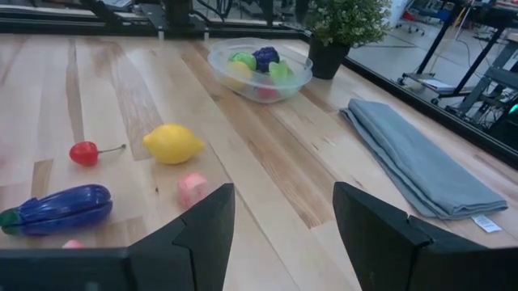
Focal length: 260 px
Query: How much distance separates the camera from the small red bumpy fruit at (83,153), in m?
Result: Roughly 0.256 metres from the viewpoint.
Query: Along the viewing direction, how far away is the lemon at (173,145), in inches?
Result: Around 10.6 inches.
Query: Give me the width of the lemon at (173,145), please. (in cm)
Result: 4.5 centimetres, roughly.
